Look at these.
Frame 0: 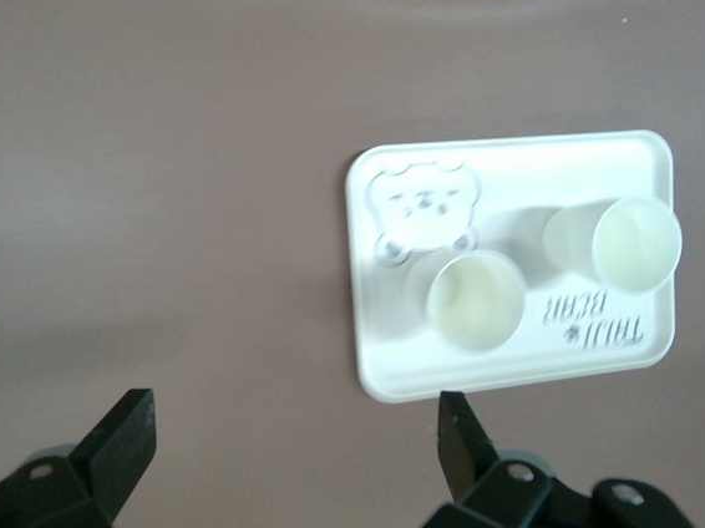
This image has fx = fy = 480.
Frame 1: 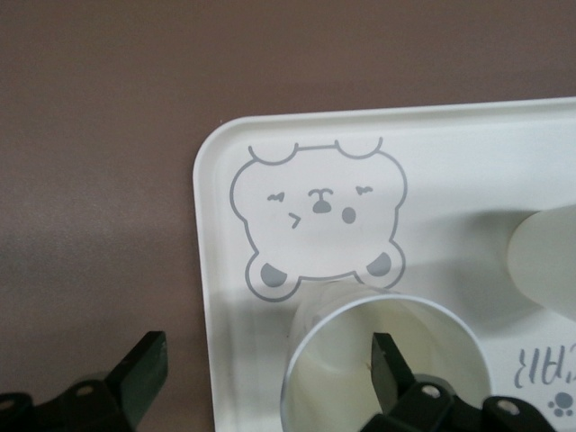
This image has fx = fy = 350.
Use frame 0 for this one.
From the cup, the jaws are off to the left as seen in the photo.
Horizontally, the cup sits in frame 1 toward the right.
